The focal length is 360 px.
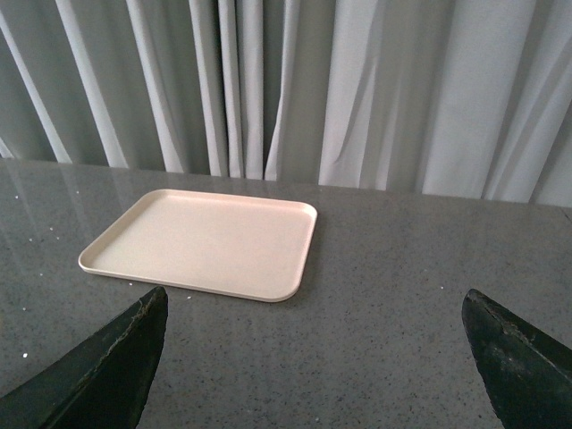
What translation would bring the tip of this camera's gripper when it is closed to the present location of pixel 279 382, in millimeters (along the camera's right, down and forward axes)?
(-14, 132, 234)

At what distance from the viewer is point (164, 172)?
73.4cm

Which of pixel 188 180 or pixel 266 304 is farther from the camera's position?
pixel 188 180

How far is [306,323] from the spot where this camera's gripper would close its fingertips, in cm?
30.9

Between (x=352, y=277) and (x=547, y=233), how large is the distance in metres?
0.330

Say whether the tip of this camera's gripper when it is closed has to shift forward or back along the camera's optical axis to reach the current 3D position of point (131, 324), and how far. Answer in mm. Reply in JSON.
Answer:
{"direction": "back", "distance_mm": 21}

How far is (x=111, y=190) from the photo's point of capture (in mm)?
665

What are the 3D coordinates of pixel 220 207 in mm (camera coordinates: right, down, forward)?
(-112, -19, 605)

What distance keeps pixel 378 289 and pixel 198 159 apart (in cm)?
46.5

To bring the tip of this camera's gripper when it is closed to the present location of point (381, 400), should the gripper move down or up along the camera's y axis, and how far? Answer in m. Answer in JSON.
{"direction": "down", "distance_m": 0.142}

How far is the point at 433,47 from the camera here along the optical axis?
523mm

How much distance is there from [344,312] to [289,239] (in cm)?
15.4

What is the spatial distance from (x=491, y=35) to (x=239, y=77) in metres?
0.378

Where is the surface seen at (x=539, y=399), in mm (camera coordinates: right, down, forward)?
(52, 37, 73)

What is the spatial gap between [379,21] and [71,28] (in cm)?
50.6

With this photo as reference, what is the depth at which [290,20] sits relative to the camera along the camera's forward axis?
0.512 m

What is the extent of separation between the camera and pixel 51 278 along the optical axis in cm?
45.7

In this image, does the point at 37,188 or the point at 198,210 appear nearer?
the point at 198,210

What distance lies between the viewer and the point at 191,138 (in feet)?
2.337

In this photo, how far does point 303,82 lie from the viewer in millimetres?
587

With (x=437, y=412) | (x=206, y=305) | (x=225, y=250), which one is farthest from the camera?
(x=225, y=250)

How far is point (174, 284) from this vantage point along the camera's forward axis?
0.439 metres

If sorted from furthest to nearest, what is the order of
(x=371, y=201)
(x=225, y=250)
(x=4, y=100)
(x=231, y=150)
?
(x=4, y=100) → (x=231, y=150) → (x=371, y=201) → (x=225, y=250)

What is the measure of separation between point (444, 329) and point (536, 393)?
346mm

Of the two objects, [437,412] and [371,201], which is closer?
[437,412]

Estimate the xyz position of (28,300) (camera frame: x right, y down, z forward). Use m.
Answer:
(-0.310, 0.099, 0.424)

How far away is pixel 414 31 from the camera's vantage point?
1.647 ft
